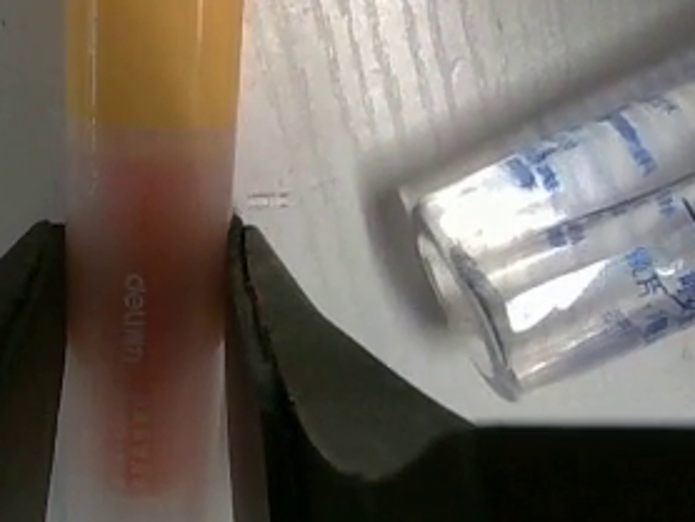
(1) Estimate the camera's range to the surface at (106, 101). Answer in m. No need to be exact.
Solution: ~0.13 metres
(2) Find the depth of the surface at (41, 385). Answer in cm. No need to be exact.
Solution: ~12 centimetres
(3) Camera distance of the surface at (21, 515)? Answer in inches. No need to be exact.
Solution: ~4 inches
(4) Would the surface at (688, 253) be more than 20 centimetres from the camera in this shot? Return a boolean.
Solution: false
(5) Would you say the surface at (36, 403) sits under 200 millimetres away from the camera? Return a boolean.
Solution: true
